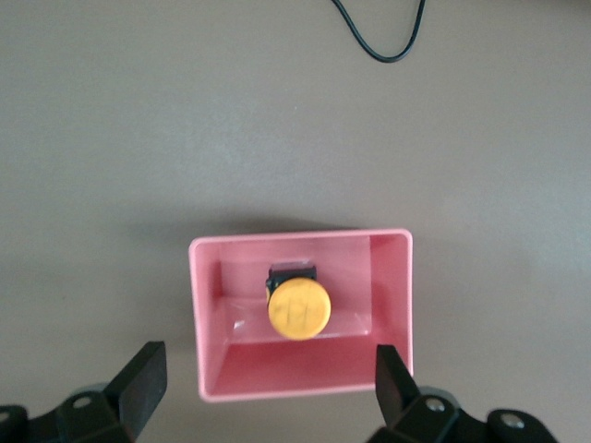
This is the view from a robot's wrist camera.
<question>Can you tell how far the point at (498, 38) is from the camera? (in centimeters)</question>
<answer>approximately 30.0 cm</answer>
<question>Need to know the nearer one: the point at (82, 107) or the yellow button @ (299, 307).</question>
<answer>the yellow button @ (299, 307)</answer>
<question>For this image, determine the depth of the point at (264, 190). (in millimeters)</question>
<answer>approximately 294 mm</answer>
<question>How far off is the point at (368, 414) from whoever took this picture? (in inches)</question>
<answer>approximately 12.6 in</answer>
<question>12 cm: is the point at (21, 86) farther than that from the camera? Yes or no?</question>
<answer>yes</answer>
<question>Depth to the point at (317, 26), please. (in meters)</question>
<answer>approximately 0.286 m</answer>
